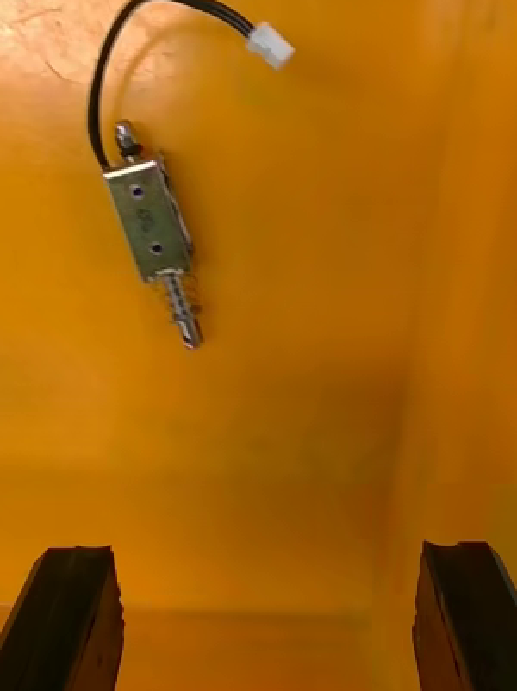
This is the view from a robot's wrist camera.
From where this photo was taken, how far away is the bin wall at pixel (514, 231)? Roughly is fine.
about 14cm
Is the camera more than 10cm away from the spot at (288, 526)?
yes
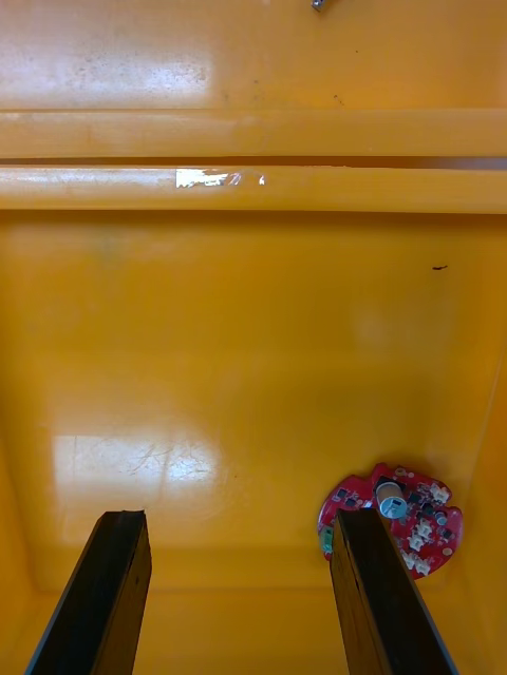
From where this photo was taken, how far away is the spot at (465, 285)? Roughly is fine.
about 23cm
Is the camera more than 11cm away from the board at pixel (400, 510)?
yes
